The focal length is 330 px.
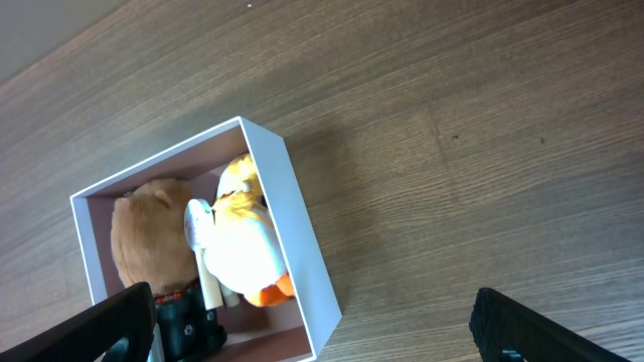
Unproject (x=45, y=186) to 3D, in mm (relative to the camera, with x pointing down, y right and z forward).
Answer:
(9, -367, 434)

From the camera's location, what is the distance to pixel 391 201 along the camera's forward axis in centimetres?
31.1

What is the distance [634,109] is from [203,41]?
0.424 metres

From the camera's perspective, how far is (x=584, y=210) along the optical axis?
269mm

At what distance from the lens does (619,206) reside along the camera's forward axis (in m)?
0.262

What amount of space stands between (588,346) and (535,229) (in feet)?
0.832

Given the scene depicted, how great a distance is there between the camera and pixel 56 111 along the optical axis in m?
0.439

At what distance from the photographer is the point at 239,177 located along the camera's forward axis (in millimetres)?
307

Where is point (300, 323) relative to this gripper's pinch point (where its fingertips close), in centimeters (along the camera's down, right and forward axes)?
(11.0, -1.9, 23.3)

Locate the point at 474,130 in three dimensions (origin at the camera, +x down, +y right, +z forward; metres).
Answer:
(-0.045, 0.142, 0.296)

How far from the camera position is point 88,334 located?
6.6cm

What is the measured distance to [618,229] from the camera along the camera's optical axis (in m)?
0.262

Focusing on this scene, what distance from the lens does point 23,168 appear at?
0.448 m

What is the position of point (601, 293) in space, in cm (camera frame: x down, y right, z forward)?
(9.2, 22.8, 26.2)

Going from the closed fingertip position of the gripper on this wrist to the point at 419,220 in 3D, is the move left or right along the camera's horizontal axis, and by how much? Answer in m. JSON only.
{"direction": "right", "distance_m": 0.093}

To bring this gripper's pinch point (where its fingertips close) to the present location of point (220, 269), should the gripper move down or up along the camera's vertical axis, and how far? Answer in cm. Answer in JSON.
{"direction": "down", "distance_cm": 4.3}

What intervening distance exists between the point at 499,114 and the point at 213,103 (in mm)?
296

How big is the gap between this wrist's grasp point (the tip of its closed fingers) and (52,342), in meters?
0.060

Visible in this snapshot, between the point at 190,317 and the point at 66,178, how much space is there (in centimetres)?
28.7

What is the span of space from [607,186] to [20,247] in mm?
669

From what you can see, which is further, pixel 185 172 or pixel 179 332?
pixel 185 172

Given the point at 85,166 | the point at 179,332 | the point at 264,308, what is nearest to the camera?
the point at 179,332

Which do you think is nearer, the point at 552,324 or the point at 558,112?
the point at 552,324

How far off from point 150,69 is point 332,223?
0.296 metres

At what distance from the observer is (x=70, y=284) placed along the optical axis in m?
0.410

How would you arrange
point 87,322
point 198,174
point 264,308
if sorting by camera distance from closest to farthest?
point 87,322, point 264,308, point 198,174

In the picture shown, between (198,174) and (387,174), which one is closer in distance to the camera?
(387,174)
